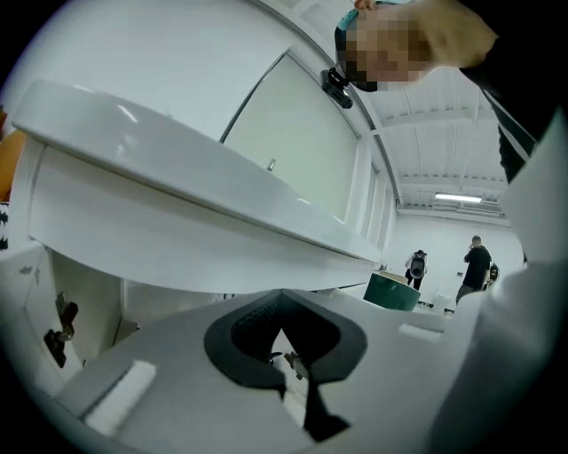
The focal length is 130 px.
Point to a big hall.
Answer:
[444,221]

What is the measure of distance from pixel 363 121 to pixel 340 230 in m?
2.27

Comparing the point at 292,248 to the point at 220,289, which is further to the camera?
the point at 292,248

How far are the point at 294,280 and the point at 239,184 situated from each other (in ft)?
0.60

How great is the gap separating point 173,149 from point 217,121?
637 mm

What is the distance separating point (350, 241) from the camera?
0.25 meters

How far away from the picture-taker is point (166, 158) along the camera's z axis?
0.233 ft

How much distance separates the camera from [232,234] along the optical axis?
14.7cm

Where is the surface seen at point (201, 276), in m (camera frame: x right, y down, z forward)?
(-0.087, 0.058, 0.130)

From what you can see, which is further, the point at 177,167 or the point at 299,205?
the point at 299,205

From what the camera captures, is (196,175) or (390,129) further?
(390,129)

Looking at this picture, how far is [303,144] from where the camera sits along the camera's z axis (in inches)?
40.90

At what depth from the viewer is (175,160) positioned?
0.07 m

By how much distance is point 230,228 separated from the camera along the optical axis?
14.5cm

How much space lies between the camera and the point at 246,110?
719 millimetres

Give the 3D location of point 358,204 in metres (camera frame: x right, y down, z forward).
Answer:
(1.008, -0.251, 1.555)

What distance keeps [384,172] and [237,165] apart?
10.933 ft

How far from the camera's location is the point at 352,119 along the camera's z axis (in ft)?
4.92
